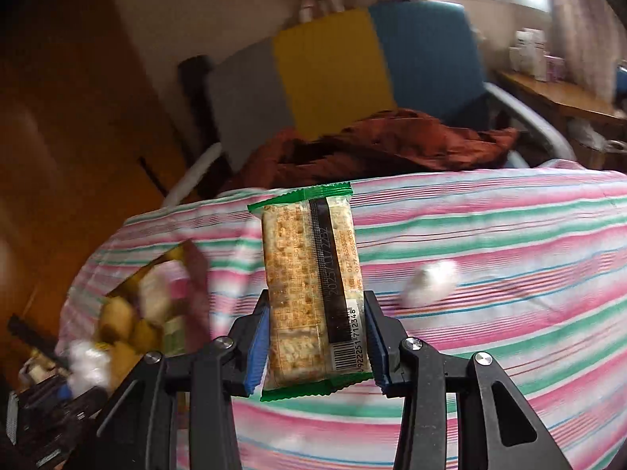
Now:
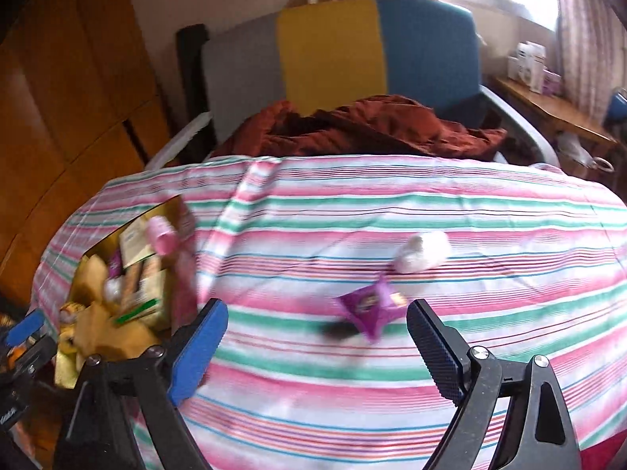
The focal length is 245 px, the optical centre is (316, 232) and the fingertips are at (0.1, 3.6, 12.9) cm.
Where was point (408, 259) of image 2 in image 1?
[417, 292]
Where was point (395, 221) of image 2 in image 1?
[404, 250]
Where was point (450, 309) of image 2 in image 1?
[459, 341]
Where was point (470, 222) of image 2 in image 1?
[481, 243]
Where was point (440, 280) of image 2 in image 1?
[450, 310]
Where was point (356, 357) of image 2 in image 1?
[362, 394]
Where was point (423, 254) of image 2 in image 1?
[432, 285]
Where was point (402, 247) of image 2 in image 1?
[410, 280]
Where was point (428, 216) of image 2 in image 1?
[438, 241]
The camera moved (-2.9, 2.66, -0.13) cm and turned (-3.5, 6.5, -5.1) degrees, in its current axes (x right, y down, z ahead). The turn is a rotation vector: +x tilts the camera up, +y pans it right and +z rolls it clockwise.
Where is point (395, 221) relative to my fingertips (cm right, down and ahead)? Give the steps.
In image 1: (404, 250)
Lens distortion: small
With the camera's turn undone = (404, 250) rotated by (3.5, -6.5, 5.1) degrees = (372, 241)
Disparity in x = 372 − 395 = -23 px
Pixels from centre = 372 − 316 = 56 px
Depth = (focal length × move right − pixels from centre × move ahead) / disparity = (245 × (-2.9) − 56 × (-0.13)) / (-23) = (-710.5 − (-7.28)) / (-23) = -703.22 / (-23) = 30.6 cm
Right of the camera ≈ 10.2 cm
Down from the camera ≈ -1.3 cm
Offset = (right, down, depth) − fingertips = (10.2, -1.3, 30.6) − (0.1, 3.6, 12.9) = (10.1, -4.9, 17.7) cm
Would closing now pinch that exact spot? no
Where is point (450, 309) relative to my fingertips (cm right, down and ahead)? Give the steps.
In image 1: (459, 341)
Lens distortion: too large to triangulate
Depth ≈ 21.4 cm
Right of the camera ≈ 13.6 cm
Down from the camera ≈ 7.9 cm
Offset = (right, down, depth) − fingertips = (13.6, 7.9, 21.4) − (0.1, 3.6, 12.9) = (13.5, 4.3, 8.5) cm
Would closing now pinch that exact spot? no
